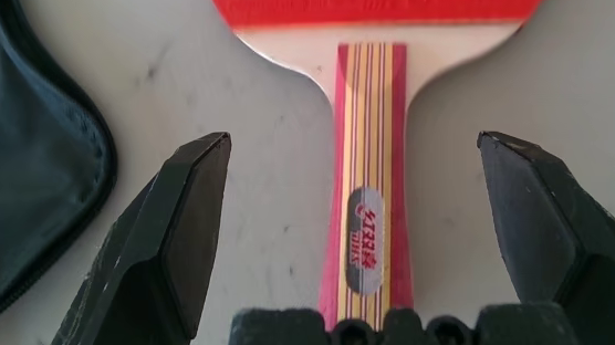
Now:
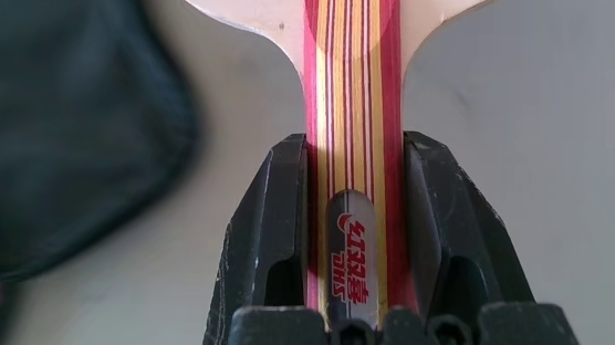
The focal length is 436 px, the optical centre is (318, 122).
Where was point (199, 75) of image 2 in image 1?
[109, 98]
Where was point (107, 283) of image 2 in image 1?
[50, 326]
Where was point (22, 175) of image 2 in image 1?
out of view
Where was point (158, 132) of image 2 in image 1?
[75, 162]
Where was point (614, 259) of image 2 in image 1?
hidden
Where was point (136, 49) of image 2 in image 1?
[40, 85]
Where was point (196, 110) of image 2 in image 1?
[111, 132]
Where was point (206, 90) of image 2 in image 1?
[118, 111]
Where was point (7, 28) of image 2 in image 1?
out of view
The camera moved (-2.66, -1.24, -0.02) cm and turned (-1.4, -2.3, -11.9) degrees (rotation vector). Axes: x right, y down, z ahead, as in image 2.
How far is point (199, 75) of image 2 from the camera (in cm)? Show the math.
Match in image 1: (109, 98)
Lens distortion: small
With the camera's turn undone = (109, 98) rotated by (1.4, 2.3, 11.9) degrees = (140, 48)
Parallax in x = 140 - 199 = -59 px
Pixels from centre = 140 - 318 = -178 px
Depth = (focal length * move right - pixels from centre * move ahead) / parallax = (436 * (-2.66) - (-178) * (-0.02)) / (-59) = (-1159.76 - 3.56) / (-59) = -1163.32 / (-59) = 19.7 cm
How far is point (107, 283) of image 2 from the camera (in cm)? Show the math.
Match in image 1: (50, 326)
Lens distortion: small
With the camera's turn undone = (50, 326) rotated by (1.4, 2.3, 11.9) degrees = (42, 253)
Parallax in x = 42 - 107 = -65 px
Pixels from centre = 42 - 318 = -276 px
Depth = (focal length * move right - pixels from centre * move ahead) / parallax = (436 * (-2.66) - (-276) * (-0.02)) / (-65) = (-1159.76 - 5.52) / (-65) = -1165.28 / (-65) = 17.9 cm
